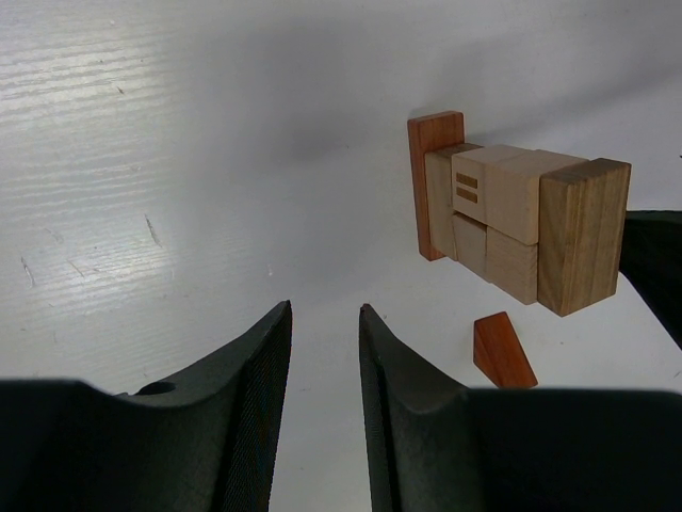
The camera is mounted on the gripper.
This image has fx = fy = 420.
[request] what is distance of the spot at [405, 92] to the camera
I need it in centimeters. Tell me briefly.
[reply] Maybe 23.8 centimeters.
[request] Which is nearest the camera out of the spot at [111, 197] and the spot at [652, 212]? Answer in a sentence.
[reply] The spot at [652, 212] is closer to the camera.
[request] At what distance from the camera does the spot at [294, 81] appear, in centimeters? Answer in a sentence.
[reply] I'd say 21.8 centimeters.
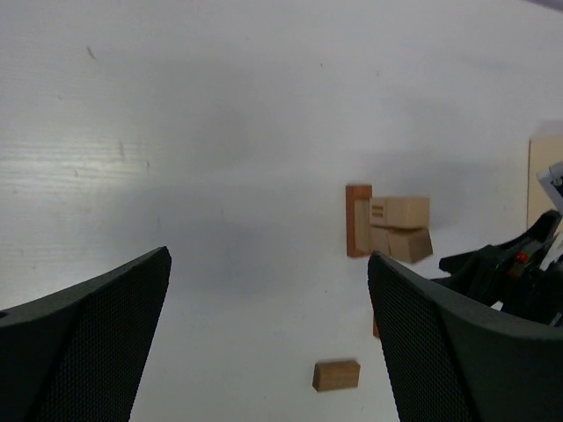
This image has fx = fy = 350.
[request] what is distance of the spot at [54, 175] to the camera
I need it in centimeters. Tell me briefly.
[reply] Maybe 30.1 centimeters.
[request] Which is nearest the camera out of the spot at [92, 89] and the spot at [226, 340]? Answer in a sentence.
[reply] The spot at [92, 89] is closer to the camera.
[request] At what distance from the camera does the spot at [58, 189] appear, in centimeters? Answer in a sentence.
[reply] I'd say 30.3 centimeters.
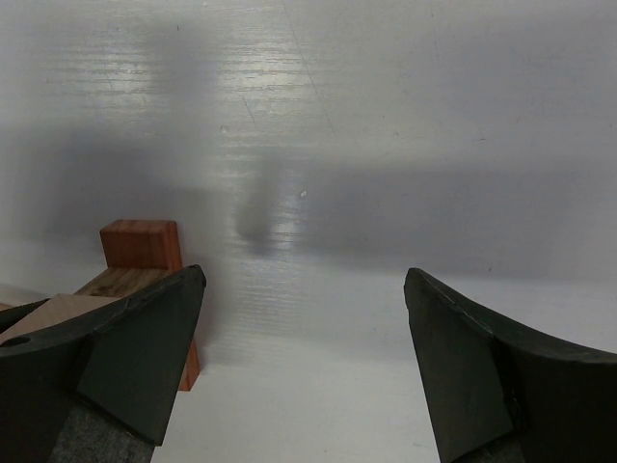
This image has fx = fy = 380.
[request] what is distance of the spot at [222, 219] to the camera
I need it in centimeters. Tell me briefly.
[reply] Maybe 17.2 centimeters.
[request] Which is nearest the camera out of the spot at [58, 379] and the spot at [16, 264]? Answer in a sentence.
[reply] The spot at [58, 379] is closer to the camera.
[request] At what distance from the camera does the spot at [405, 27] appear, in centimeters? Answer in a sentence.
[reply] I'd say 13.7 centimeters.
